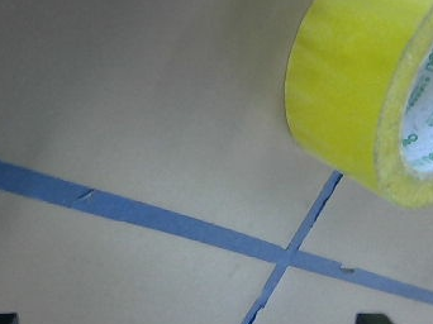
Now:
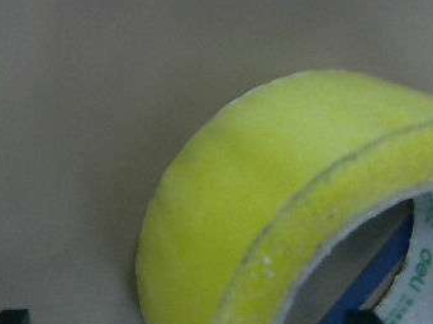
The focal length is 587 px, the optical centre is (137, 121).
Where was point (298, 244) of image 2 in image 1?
[424, 45]
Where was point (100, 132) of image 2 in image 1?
[272, 3]
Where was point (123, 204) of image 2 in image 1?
[281, 49]
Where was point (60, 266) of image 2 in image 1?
[249, 97]
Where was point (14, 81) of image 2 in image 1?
out of view
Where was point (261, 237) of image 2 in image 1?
[408, 45]
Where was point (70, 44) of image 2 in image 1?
out of view
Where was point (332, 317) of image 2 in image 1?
hidden
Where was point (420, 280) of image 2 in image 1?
out of view
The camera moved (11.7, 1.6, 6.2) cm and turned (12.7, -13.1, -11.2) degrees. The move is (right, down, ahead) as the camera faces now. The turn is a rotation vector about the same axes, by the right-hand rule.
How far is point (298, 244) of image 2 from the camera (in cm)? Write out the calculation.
Same point in image 1: (424, 45)
Lens distortion: small
With the camera's turn undone = (424, 45) rotated by (-12.7, 13.1, 11.2) degrees = (615, 255)
Parallax in x = 615 − 298 = 317 px
Pixels from centre = 615 − 137 = 478 px
Depth = (focal length × move right − pixels from centre × move ahead) ÷ parallax = (587 × 11.7 − 478 × 6.2) ÷ 317 = (6867.9 − 2963.6) ÷ 317 = 3904.3 ÷ 317 = 12.3 cm
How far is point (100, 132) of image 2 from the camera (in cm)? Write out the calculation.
Same point in image 1: (272, 3)
Lens distortion: small
With the camera's turn undone = (272, 3) rotated by (-12.7, 13.1, 11.2) degrees = (430, 174)
Parallax in x = 430 − 100 = 330 px
Pixels from centre = 430 − 137 = 293 px
Depth = (focal length × move right − pixels from centre × move ahead) ÷ parallax = (587 × 11.7 − 293 × 6.2) ÷ 330 = (6867.9 − 1816.6) ÷ 330 = 5051.3 ÷ 330 = 15.3 cm
